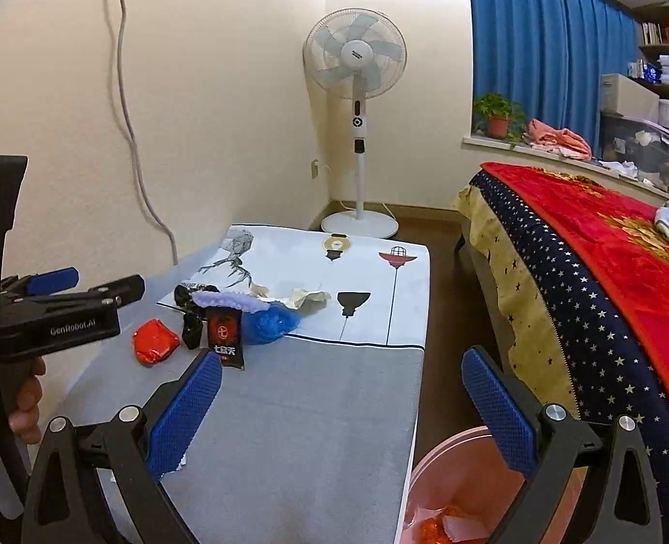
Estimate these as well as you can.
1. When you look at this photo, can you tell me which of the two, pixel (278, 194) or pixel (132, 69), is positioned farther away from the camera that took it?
pixel (278, 194)
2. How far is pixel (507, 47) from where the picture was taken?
1.431 meters
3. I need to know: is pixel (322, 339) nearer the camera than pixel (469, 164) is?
yes
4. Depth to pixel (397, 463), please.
0.252 meters
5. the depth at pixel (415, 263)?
0.584 meters
